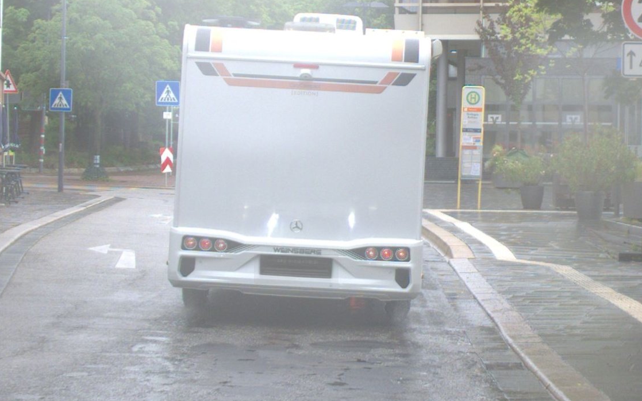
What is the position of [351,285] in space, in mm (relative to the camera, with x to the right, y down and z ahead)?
(263, 727, 17042)

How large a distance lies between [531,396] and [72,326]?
5.27 m

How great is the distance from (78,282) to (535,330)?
6071mm

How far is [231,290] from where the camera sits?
17.1 m

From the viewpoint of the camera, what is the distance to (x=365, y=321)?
56.8 ft

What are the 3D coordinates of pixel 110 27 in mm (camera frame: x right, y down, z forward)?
(-6596, -5394, 61917)

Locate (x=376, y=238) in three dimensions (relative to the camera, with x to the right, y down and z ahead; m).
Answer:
(0.48, 0.33, 17.12)

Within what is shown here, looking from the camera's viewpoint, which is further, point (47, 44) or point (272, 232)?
point (47, 44)

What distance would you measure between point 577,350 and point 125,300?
17.5 ft

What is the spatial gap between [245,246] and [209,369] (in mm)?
3359

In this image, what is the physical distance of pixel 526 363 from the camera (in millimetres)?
15188

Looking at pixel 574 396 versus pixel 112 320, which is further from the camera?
pixel 112 320

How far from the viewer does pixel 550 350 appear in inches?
628

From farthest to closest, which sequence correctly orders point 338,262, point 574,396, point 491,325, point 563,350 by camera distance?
point 491,325
point 338,262
point 563,350
point 574,396

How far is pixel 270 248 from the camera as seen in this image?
670 inches

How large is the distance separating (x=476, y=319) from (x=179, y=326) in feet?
11.5

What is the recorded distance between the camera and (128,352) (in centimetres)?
1499

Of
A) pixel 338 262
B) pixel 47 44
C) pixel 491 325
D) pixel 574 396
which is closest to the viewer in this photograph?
pixel 574 396

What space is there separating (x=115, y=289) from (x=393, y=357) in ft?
20.2

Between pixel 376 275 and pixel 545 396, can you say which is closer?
pixel 545 396

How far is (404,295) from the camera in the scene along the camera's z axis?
56.0ft

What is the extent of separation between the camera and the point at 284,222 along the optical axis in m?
17.1

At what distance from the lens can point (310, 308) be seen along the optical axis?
1704 cm
